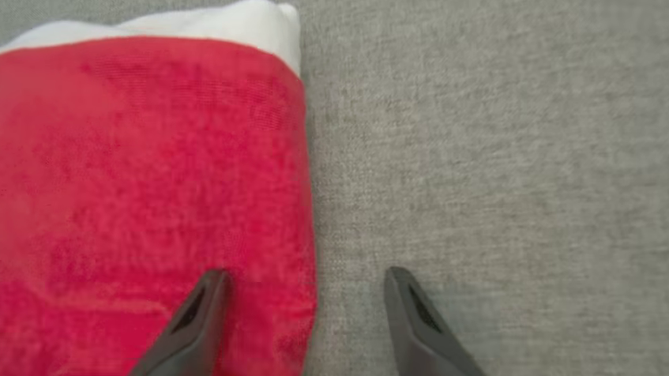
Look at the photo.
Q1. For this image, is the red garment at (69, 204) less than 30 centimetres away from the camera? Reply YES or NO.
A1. YES.

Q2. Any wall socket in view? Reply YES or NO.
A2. NO.

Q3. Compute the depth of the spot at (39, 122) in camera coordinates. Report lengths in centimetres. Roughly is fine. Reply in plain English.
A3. Looks like 10 centimetres.

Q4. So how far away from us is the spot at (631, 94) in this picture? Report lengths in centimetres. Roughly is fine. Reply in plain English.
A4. Approximately 10 centimetres.

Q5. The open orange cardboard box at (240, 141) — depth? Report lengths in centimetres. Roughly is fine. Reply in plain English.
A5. I can't answer that: there isn't an open orange cardboard box in the photo.

